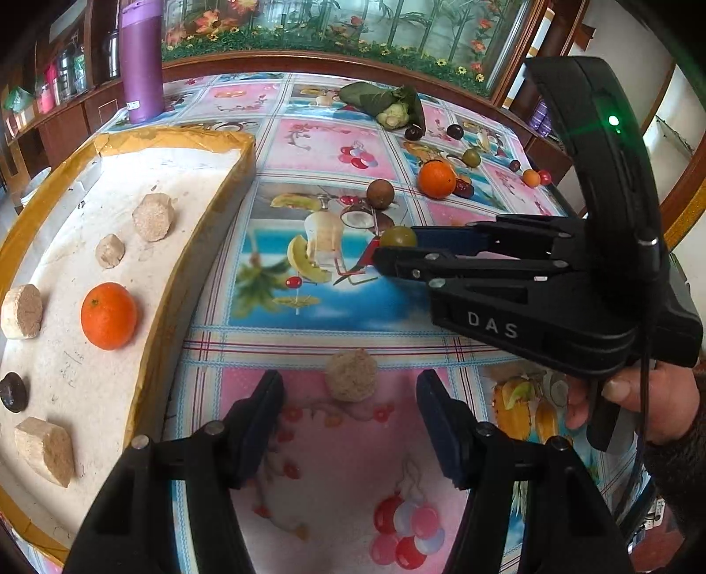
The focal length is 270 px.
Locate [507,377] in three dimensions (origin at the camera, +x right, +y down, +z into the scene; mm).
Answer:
(104, 48, 152)

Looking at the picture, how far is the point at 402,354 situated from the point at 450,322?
2.15 inches

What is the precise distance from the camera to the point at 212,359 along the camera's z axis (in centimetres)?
12.2

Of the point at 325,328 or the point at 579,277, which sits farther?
the point at 325,328

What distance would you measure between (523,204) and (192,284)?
37.8 cm

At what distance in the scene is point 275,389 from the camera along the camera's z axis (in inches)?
3.94

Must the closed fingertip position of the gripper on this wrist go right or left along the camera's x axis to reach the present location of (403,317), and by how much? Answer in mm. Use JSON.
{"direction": "right", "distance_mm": 33}

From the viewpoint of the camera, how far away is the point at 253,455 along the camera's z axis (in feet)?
0.221

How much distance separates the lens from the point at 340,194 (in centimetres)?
20.5

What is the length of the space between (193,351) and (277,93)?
40.6 centimetres

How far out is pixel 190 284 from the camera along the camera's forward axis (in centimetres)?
11.5

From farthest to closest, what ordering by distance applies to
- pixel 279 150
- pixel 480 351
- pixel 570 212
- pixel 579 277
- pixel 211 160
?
pixel 570 212 → pixel 279 150 → pixel 211 160 → pixel 480 351 → pixel 579 277

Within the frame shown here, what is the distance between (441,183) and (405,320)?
136 mm

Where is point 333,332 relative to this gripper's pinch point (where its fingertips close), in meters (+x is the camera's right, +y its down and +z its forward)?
(-0.008, -0.020, 0.014)

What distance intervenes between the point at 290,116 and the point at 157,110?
0.221 metres

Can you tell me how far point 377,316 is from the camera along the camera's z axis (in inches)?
6.13

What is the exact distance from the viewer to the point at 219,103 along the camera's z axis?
285 millimetres

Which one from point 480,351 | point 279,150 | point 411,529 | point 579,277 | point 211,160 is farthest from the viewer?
point 279,150

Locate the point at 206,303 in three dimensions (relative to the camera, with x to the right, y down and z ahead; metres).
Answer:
(-0.079, 0.000, 0.136)

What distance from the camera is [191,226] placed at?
15.8 cm

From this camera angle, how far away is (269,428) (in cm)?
8.6

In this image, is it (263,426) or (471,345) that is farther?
(471,345)

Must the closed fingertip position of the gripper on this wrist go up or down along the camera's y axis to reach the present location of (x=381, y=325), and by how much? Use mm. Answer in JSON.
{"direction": "up", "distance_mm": 23}

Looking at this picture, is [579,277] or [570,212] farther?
[570,212]

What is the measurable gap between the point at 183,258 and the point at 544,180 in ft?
1.789

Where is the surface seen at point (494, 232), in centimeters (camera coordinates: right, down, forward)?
(9.0, -4.5, 14.6)

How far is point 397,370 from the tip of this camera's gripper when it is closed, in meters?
0.029
